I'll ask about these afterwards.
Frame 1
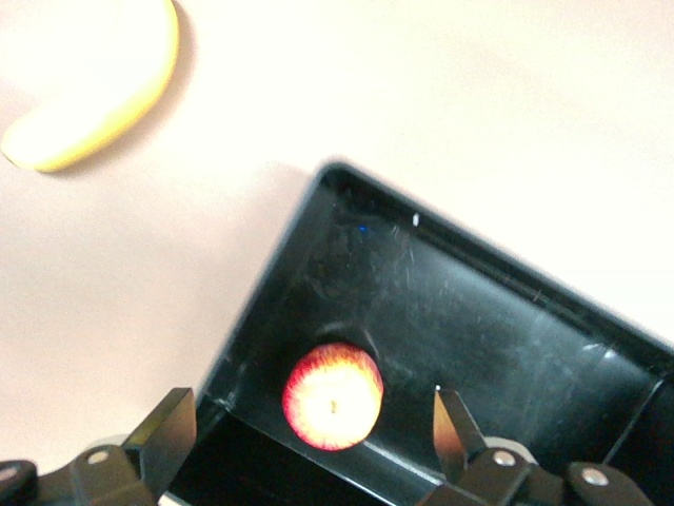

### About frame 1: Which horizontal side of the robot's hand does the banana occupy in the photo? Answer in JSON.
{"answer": "left"}

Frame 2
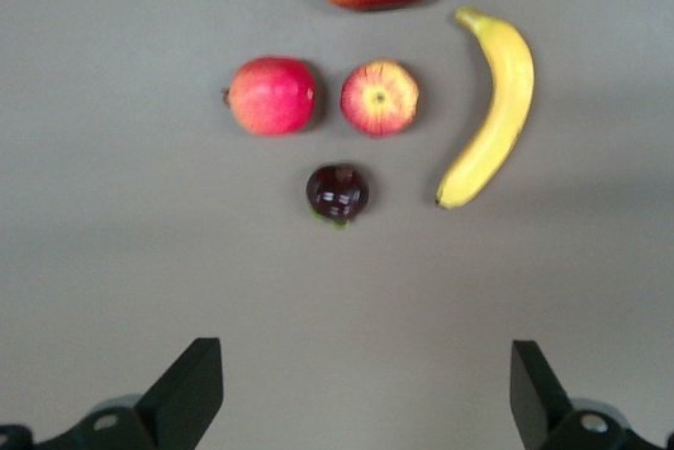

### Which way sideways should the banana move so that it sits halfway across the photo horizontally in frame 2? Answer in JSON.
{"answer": "left"}

